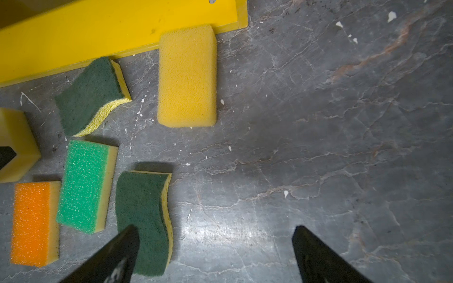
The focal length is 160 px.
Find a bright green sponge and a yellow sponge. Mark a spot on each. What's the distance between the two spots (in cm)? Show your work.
Bright green sponge: at (92, 157), depth: about 22.3 cm
Yellow sponge: at (187, 49), depth: about 19.3 cm
Offset in the image plane: about 18.8 cm
Depth offset = 22.3 - 19.3 = 3.0 cm
Total distance = sqrt(offset in the image plane^2 + depth offset^2) = sqrt(18.8^2 + 3.0^2) = 19.0 cm
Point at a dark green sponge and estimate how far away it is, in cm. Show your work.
Location: (142, 188)
Edge pixels: (117, 224), (170, 223)
Span in the image = sqrt((170 - 117)^2 + (224 - 223)^2) = 53 px
Real span: about 6.7 cm
Distance = focal length * real span / span in the image = 160 * 6.7 / 53 = 20.2 cm
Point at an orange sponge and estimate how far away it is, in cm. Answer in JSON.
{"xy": [35, 240], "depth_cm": 23.9}
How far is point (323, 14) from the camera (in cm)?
18.3
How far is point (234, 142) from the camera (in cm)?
19.7
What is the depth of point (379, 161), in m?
0.161
